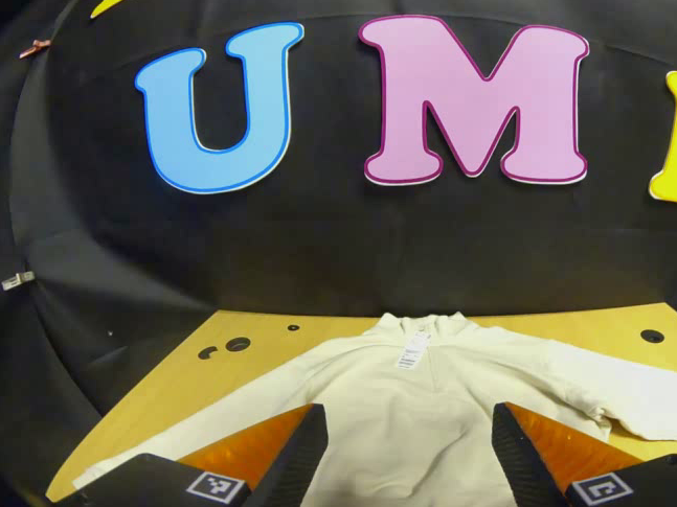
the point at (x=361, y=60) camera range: 0.424m.
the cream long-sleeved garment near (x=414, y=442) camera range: 0.349m.
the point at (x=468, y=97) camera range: 0.407m.
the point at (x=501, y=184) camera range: 0.460m.
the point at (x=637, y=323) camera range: 0.458m.
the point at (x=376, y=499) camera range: 0.273m.
